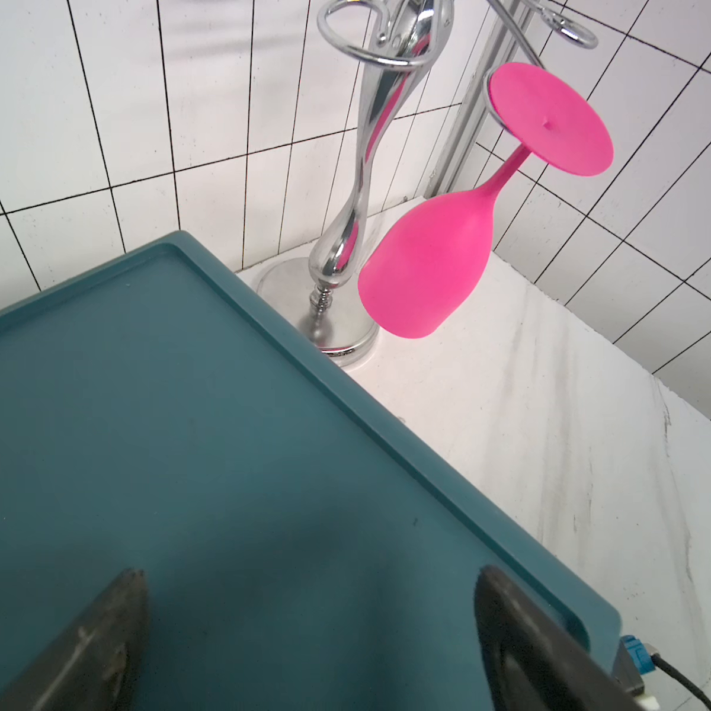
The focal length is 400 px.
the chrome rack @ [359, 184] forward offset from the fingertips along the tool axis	29.9 cm.
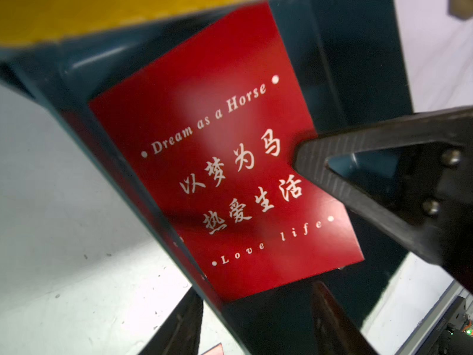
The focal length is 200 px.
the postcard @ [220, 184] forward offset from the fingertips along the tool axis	3.4 cm.
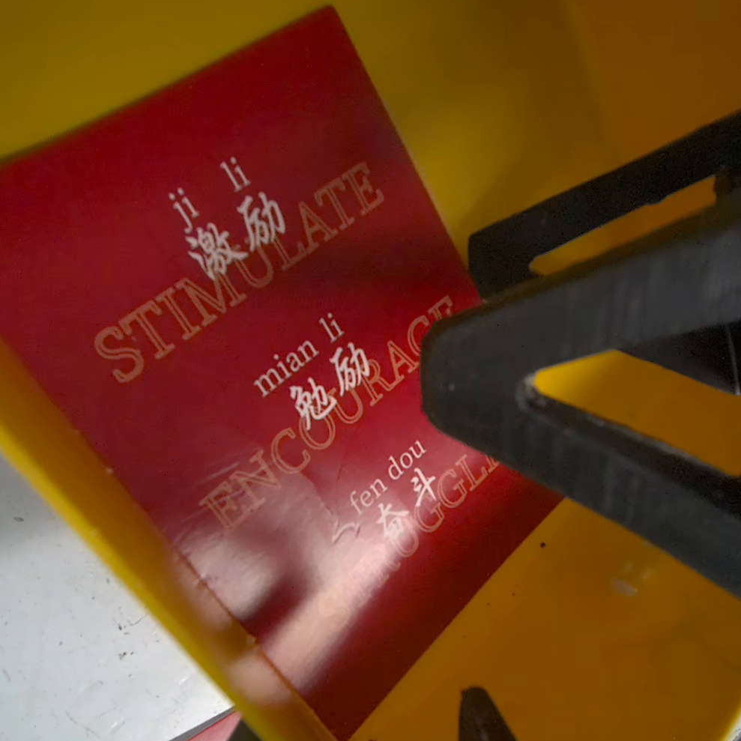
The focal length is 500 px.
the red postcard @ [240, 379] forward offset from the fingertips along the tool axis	3.9 cm.
